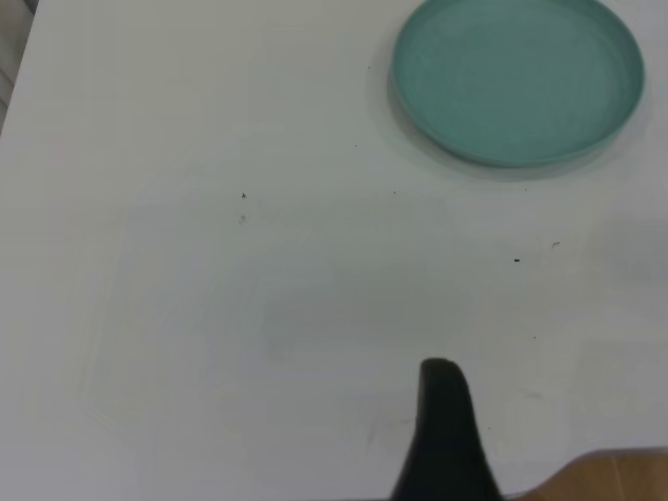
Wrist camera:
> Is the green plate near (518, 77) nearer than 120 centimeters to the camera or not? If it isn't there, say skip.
Yes
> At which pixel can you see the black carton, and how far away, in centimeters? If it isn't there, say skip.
skip
